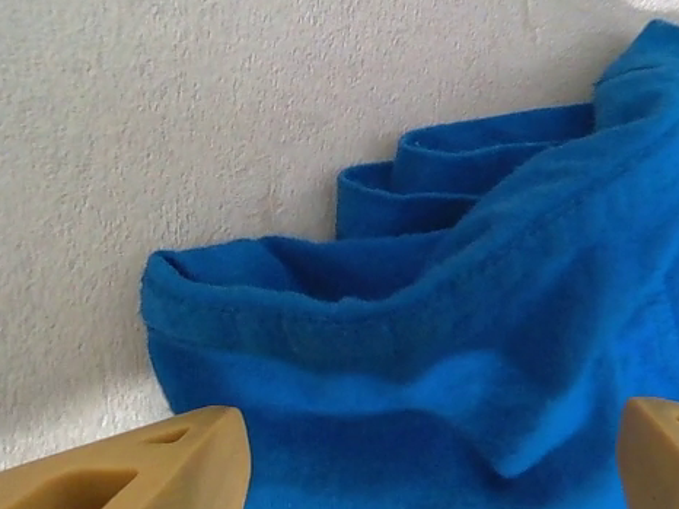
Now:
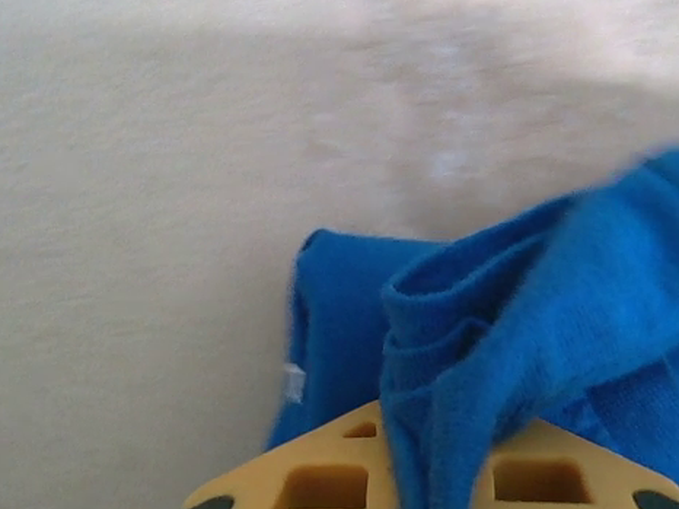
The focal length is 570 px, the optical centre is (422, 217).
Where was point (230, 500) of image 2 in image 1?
on the gripper
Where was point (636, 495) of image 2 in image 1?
on the gripper
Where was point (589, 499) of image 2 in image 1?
on the gripper
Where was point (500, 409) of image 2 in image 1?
on the gripper
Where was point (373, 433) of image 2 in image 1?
on the gripper
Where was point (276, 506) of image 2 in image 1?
on the gripper
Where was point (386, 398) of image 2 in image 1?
on the gripper
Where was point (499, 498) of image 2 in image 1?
on the gripper
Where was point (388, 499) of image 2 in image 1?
on the gripper
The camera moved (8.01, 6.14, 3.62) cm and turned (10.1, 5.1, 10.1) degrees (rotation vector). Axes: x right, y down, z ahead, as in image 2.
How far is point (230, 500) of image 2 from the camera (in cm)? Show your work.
In image 1: it moves with the camera, so can't triangulate
Estimated depth: about 6.3 cm
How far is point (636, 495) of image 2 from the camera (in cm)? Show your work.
In image 1: it moves with the camera, so can't triangulate
Estimated depth: about 6.2 cm
